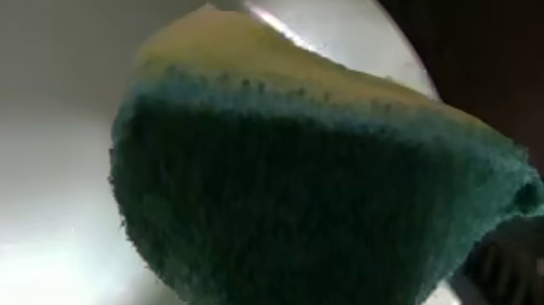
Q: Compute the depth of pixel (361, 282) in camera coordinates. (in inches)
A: Around 2.9 in
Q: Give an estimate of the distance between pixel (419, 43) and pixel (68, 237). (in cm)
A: Around 9.8 cm
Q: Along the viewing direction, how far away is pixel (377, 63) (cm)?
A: Around 13.4 cm
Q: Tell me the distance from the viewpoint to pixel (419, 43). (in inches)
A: Around 6.2 in
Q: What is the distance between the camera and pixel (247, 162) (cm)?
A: Around 7.2 cm
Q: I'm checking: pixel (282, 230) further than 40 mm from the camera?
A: Yes
